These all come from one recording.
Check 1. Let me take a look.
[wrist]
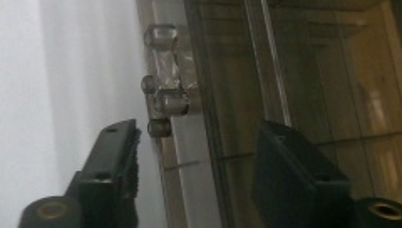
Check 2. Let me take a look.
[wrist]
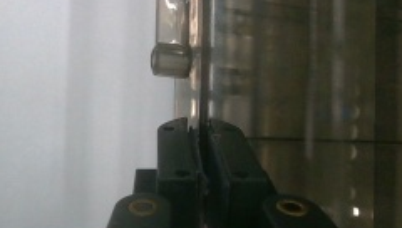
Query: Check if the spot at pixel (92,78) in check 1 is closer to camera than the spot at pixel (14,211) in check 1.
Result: no
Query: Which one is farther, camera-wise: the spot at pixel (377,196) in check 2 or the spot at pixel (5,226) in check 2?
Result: the spot at pixel (377,196) in check 2
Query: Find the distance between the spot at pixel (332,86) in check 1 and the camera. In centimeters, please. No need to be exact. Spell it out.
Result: twenty-two centimetres
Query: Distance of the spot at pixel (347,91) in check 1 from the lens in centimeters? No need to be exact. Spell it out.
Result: twenty-three centimetres
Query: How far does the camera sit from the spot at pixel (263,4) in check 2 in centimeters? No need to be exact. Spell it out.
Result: twenty-one centimetres
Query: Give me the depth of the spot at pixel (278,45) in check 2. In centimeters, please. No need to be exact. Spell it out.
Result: twenty-one centimetres
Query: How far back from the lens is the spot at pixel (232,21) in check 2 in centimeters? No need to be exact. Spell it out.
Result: twenty centimetres
